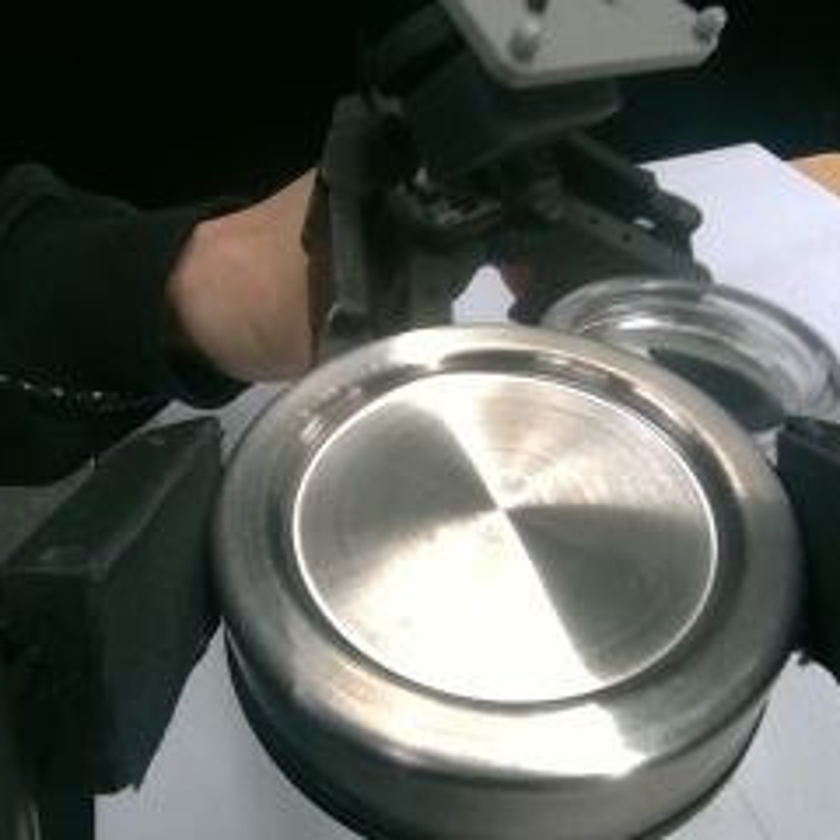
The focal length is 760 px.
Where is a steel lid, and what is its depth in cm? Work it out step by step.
Pixel: (509, 551)
Edges: (218, 582), (799, 582)
Size in the image = 799 - 218 = 581 px
Real size ≈ 6.1 cm
Distance from the camera = focal length * real size / size in the image = 760 * 6.1 / 581 = 8.0 cm
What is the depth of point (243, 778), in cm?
25.4
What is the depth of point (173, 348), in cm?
25.6
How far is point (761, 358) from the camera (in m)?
0.182
